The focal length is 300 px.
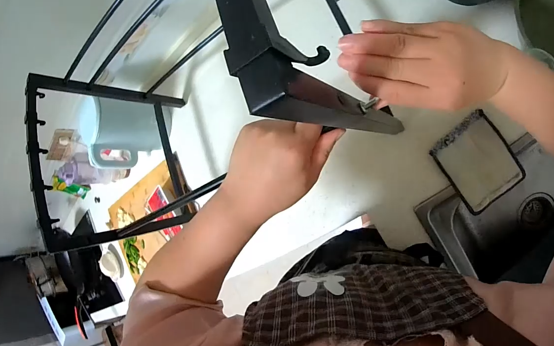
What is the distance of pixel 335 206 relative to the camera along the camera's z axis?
58.9 cm

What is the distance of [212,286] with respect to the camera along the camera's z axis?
1.104 feet

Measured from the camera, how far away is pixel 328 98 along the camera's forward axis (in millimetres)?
190

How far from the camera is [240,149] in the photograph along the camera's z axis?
0.287 metres

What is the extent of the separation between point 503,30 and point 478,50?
0.347 metres

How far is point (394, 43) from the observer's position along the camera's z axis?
193mm

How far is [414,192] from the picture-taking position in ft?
1.679

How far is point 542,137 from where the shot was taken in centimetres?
19.5

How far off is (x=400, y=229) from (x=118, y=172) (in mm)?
838

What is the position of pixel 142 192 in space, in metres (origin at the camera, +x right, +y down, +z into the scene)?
(-0.428, 0.076, 0.893)

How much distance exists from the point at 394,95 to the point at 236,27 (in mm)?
135

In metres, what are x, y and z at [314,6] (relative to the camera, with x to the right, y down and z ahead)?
(0.078, -0.382, 0.623)

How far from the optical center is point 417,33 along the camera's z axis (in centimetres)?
18.8

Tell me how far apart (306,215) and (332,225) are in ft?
0.191

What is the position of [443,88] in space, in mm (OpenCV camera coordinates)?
(121, -59, 190)

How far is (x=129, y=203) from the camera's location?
0.933m
